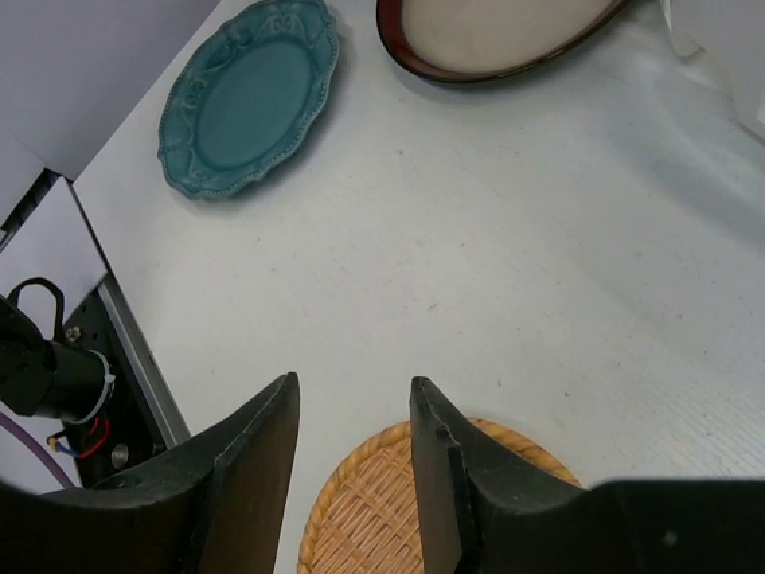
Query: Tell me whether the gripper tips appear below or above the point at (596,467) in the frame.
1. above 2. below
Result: 1. above
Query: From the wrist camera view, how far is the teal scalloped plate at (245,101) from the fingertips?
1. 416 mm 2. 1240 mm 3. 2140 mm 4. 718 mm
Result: 1. 416 mm
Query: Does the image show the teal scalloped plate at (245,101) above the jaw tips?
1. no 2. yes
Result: 2. yes
